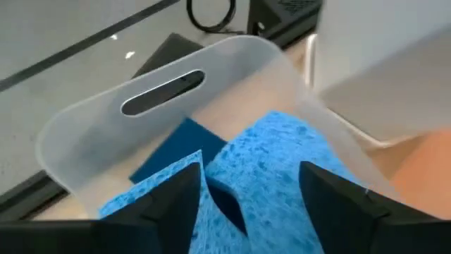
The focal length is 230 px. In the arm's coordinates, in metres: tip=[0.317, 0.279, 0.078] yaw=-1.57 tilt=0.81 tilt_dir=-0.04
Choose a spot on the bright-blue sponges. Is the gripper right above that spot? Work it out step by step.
Bright-blue sponges: pixel (275, 162)
Going straight down, the gripper lands at: (245, 177)
Offset right in the image ≈ 0.017 m
Offset up in the image ≈ 0.007 m
Image right, in the arm's axes = (cos(yaw), sin(yaw)) = (cos(-1.57), sin(-1.57)) = (0.001, -1.000)
Image up, in the arm's axes = (-sin(yaw), cos(yaw)) = (1.000, 0.001)
Move = offset right × image right + offset up × image up = 0.017 × (0.001, -1.000) + 0.007 × (1.000, 0.001) = (0.007, -0.017) m
Goal = tip + move = (0.317, 0.279) + (0.007, -0.017) = (0.324, 0.262) m
Length of the move = √(0.007² + (-0.017)²) = 0.018 m
Lined up (within 0.02 m)? 0.018 < 0.02, so yes
